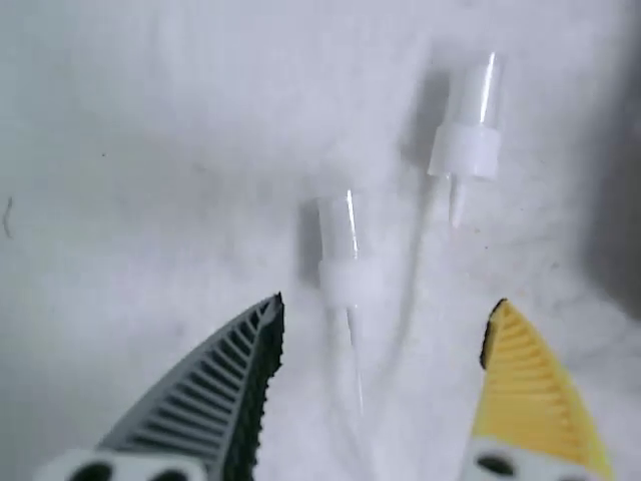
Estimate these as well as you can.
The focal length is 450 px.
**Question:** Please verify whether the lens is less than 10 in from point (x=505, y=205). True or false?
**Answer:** true

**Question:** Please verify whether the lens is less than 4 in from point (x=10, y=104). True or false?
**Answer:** false

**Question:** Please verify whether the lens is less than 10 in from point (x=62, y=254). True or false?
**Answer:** true

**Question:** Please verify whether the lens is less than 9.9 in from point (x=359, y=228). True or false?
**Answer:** true

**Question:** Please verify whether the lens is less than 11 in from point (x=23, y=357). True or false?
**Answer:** true

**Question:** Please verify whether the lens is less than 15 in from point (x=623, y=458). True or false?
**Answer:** true

